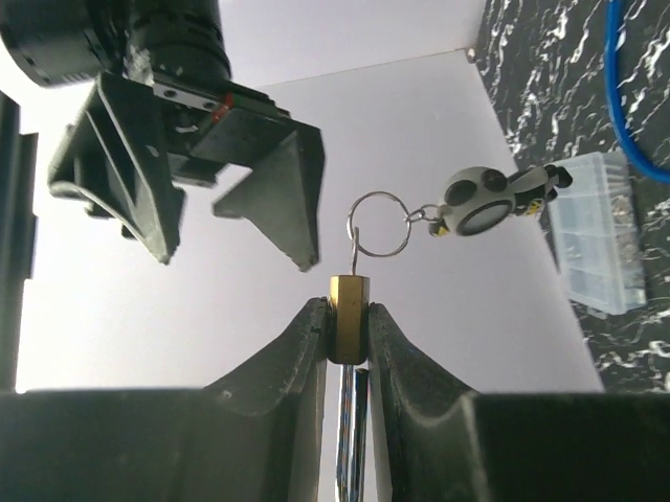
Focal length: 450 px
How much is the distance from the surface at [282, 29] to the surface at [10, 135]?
Approx. 230.9 cm
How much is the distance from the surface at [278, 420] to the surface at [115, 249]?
Approx. 94.7 cm
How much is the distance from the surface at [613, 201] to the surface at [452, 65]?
Approx. 58.9 cm
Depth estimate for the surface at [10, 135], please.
Approx. 249.8 cm
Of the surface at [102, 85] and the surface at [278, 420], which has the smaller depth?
The surface at [278, 420]
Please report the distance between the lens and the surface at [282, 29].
Approx. 88.8 cm
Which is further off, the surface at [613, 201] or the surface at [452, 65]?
The surface at [452, 65]
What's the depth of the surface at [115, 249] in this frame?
Approx. 90.0 cm
